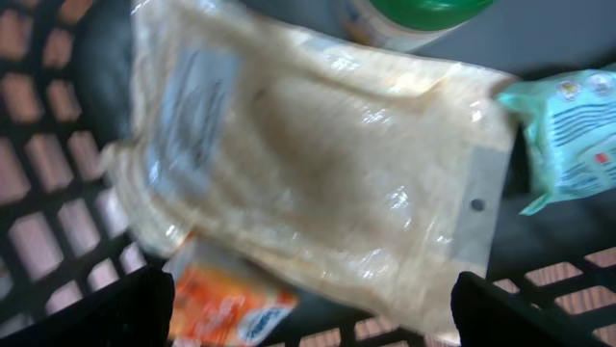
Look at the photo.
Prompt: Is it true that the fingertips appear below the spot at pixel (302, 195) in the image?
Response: yes

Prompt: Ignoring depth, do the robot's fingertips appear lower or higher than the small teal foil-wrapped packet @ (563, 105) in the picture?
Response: lower

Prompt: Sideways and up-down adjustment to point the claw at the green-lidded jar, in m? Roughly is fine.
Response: right 0.03 m, up 0.07 m

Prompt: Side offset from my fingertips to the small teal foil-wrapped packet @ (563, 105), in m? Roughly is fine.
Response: right 0.13 m

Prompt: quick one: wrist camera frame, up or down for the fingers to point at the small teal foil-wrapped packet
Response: up

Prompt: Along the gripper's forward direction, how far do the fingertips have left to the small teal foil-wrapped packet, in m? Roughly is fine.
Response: approx. 0.09 m

